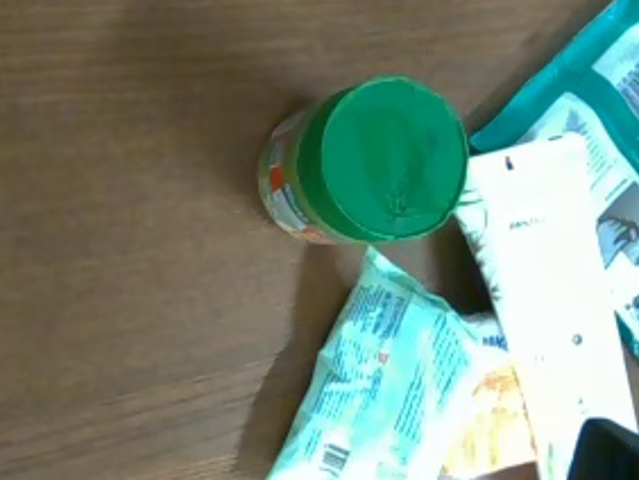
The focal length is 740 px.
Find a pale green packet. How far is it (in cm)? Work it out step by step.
Location: (377, 422)
Edge pixels: (314, 374), (453, 433)
Apparent span = sqrt((453 - 314)**2 + (433 - 374)**2) = 151 px
Physical span ~ 6.9 cm
Depth = focal length * physical span / apparent span = 740 * 6.9 / 151 = 33.8 cm
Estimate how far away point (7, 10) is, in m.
0.349
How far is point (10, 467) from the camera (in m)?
0.333
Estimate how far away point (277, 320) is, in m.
0.368
